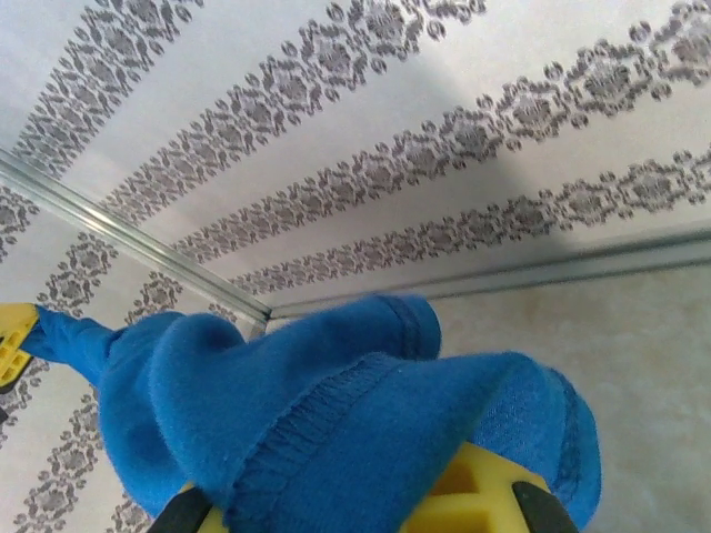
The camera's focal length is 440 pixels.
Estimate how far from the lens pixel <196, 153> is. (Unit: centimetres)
Around 55.6 cm.

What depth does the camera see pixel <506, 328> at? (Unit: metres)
Estimated at 0.521 m.

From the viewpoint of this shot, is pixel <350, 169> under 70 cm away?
Yes

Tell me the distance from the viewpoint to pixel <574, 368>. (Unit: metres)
I'd estimate 0.443 m.

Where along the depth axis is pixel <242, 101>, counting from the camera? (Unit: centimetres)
I'd say 45.8 cm.

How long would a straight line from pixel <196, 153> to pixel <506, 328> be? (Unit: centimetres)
About 44.2 cm apart.

